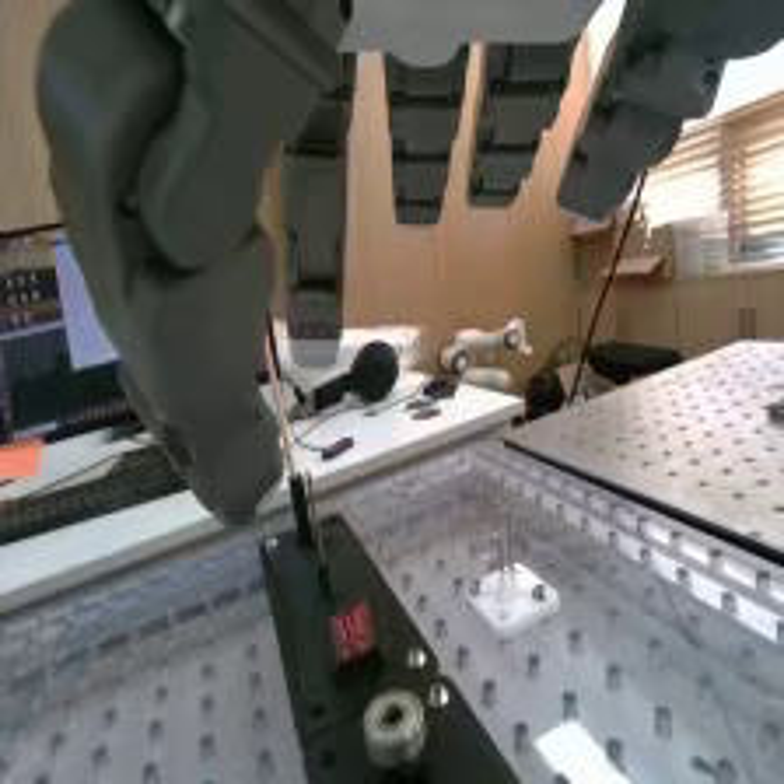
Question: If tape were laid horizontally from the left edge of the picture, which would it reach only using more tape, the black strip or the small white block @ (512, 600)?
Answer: the black strip

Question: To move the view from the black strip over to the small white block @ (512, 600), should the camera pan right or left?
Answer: left

